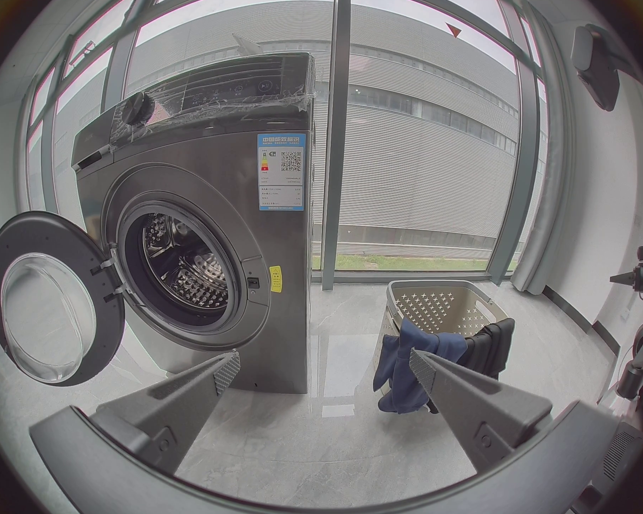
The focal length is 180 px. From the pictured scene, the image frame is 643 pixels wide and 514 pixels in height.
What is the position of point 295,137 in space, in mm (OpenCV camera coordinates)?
(-35, -165, 227)

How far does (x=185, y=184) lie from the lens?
0.818ft

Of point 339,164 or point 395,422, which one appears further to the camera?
point 339,164

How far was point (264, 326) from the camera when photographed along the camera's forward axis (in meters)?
0.378

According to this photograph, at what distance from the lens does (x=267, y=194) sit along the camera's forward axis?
260 millimetres

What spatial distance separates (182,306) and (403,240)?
4.081 feet

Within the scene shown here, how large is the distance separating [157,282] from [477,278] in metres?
2.032

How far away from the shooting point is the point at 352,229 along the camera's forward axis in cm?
114.3

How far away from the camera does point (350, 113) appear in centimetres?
83.5

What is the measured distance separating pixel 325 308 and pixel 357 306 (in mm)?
183

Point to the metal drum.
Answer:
[183, 263]

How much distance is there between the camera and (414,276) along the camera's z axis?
1250 mm

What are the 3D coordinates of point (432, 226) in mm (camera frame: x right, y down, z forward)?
(769, -212, 1158)

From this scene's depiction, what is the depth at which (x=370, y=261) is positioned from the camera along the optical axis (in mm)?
1252

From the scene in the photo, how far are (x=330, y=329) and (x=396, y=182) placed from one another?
2.971ft

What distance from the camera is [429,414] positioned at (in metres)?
0.451

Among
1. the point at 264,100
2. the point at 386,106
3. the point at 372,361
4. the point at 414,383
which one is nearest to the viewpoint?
the point at 264,100

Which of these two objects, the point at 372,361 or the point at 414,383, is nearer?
the point at 414,383

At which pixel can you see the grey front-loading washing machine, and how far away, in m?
(208, 167), 0.237 m
